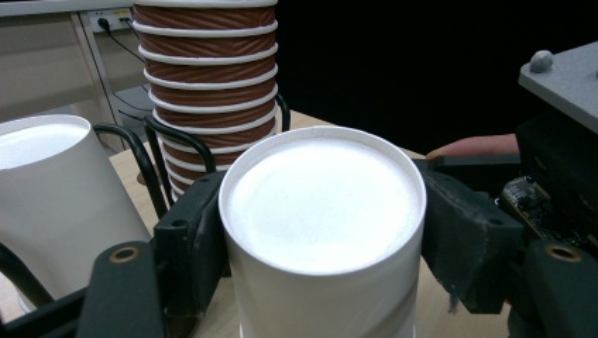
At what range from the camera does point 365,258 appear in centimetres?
7.3

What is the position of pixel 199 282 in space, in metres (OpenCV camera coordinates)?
(-0.024, 0.027, 0.073)

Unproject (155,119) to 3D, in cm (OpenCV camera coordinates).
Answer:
(-9.4, -3.3, 20.1)

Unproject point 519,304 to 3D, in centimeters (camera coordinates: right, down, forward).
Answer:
(4.6, 2.8, 6.3)

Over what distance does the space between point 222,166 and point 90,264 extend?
0.089 m

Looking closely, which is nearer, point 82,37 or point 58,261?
point 58,261

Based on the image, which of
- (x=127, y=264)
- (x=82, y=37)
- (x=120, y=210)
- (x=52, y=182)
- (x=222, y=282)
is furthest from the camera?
(x=82, y=37)

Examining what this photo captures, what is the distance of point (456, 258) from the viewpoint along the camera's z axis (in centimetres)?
7.5

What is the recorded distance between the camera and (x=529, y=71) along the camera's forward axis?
0.093m

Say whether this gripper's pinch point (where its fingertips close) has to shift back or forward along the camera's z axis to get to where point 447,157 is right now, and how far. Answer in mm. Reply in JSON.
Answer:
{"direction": "forward", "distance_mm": 35}

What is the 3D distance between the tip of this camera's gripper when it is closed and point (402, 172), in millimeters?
31

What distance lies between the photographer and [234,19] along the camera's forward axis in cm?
16.1

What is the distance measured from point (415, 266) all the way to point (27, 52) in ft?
5.144

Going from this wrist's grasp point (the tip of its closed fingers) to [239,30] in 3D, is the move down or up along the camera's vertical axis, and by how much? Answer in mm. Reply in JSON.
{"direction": "up", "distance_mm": 82}

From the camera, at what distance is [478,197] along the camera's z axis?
78 millimetres

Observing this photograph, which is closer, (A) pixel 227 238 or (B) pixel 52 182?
(A) pixel 227 238

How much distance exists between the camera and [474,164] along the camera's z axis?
14.0 centimetres

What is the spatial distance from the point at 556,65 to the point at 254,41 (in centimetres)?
14.0

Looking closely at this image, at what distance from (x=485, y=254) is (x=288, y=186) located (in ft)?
0.174

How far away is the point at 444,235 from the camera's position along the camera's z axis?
80mm

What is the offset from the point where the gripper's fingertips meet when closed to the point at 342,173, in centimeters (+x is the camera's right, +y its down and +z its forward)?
(0.4, -0.6, -1.9)

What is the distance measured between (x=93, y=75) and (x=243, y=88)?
147.2 centimetres

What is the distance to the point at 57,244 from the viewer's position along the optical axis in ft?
0.459

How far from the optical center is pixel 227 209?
0.086m

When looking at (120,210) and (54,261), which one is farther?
(120,210)

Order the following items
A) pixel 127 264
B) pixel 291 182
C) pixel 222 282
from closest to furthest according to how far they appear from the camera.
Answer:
pixel 127 264 → pixel 291 182 → pixel 222 282
